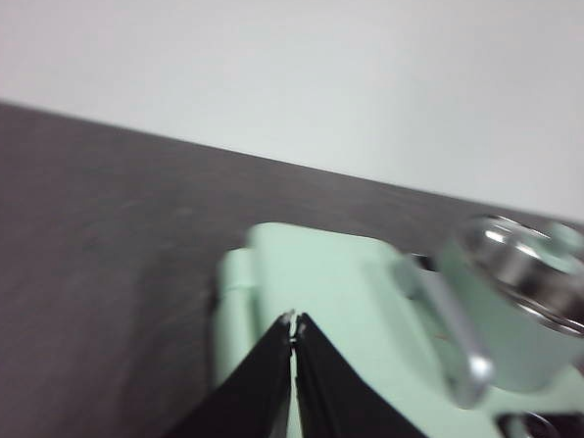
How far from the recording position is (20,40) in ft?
1.913

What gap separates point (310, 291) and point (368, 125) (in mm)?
460

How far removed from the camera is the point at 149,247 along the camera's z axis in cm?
48.3

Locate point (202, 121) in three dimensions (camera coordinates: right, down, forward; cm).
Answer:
(-14.0, -15.3, 69.7)

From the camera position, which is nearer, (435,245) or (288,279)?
(288,279)

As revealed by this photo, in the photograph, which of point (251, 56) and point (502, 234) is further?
point (251, 56)

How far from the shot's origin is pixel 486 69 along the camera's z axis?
0.739m

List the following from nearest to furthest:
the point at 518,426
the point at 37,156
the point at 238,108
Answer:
the point at 518,426 → the point at 37,156 → the point at 238,108

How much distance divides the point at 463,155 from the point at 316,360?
0.822 metres

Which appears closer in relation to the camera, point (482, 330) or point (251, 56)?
point (482, 330)

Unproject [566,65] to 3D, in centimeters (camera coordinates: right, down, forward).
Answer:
(46.9, -26.3, 76.2)

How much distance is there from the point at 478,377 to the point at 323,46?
20.39 inches

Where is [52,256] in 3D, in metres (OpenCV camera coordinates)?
(-0.229, 0.036, 0.429)

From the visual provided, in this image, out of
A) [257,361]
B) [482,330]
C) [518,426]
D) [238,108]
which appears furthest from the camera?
[238,108]

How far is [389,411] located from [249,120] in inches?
26.38

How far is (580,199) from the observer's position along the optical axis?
968mm

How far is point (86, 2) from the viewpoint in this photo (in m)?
0.574

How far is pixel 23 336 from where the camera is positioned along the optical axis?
0.351 meters

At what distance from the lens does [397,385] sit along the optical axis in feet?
1.048

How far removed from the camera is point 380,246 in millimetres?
471

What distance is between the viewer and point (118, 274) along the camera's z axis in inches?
17.18

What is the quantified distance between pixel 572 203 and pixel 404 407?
86.6 cm

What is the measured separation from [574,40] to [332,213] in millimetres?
502
